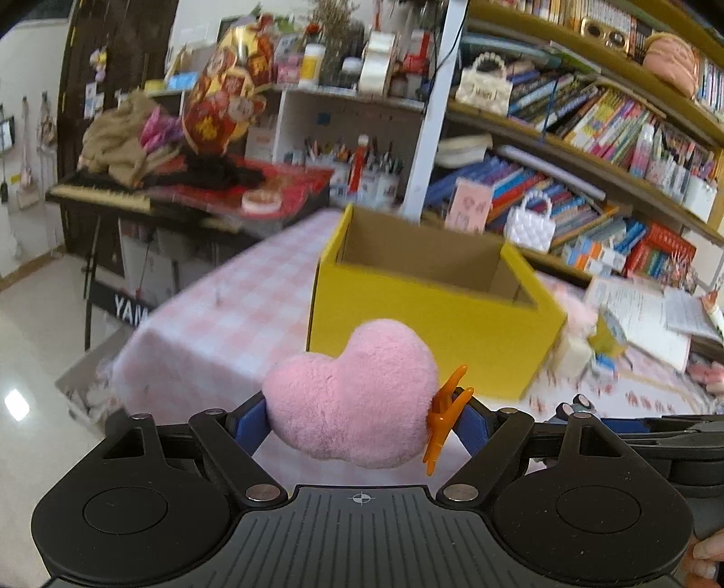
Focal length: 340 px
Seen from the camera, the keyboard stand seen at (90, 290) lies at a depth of 965 mm.
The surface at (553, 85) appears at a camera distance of 575 mm.
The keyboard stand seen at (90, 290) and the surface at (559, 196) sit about 1568 mm from each other.
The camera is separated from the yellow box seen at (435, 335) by 306 mm.
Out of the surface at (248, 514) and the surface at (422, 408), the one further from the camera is the surface at (422, 408).
